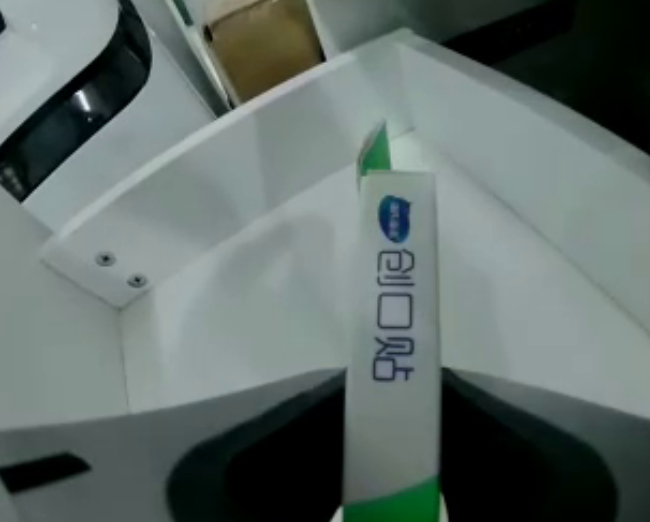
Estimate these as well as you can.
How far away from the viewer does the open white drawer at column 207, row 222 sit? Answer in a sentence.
I'd say 24.6 cm.
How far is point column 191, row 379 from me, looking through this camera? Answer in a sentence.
I'd say 22.2 cm.
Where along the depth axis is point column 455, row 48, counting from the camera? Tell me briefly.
21.7 cm.
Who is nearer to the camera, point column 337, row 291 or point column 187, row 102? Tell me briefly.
Point column 337, row 291, by the look of it.
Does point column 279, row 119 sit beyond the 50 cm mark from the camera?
No.
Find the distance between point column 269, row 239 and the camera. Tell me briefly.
Roughly 24.8 cm.
